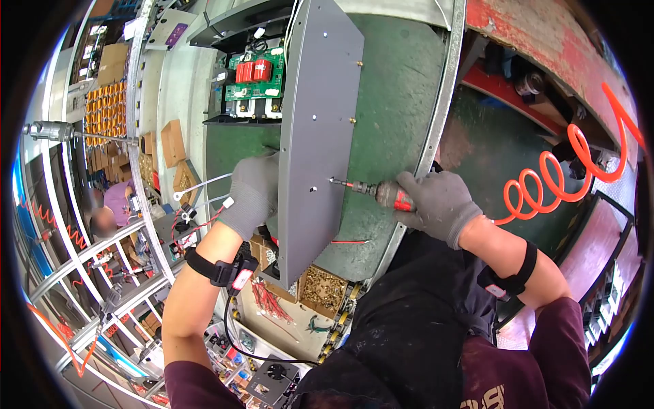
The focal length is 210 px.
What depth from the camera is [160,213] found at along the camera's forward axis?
0.803 metres

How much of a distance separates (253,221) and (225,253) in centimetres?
5.8

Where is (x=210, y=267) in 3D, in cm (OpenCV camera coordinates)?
(-15.7, 7.5, 22.8)

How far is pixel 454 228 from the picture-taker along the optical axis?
0.231m

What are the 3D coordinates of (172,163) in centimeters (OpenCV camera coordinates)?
(-67.1, -19.0, 67.1)

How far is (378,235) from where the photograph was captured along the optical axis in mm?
433

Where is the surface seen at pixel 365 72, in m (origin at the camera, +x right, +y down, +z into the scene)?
(0.060, -0.251, 0.322)

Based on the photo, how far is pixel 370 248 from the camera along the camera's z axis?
45.3 cm

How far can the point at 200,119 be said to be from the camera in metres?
0.553

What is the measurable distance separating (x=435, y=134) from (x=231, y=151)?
520mm

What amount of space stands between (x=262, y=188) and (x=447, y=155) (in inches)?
41.53

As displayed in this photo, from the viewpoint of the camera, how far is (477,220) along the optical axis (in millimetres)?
225

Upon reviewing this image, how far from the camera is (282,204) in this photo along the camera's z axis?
9.56 inches

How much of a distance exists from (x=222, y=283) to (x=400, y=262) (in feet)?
1.394

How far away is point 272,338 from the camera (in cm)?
106.6

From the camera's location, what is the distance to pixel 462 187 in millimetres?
245

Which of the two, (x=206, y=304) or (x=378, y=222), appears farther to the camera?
(x=378, y=222)

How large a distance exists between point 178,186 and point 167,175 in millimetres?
213

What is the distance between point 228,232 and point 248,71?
0.692 ft
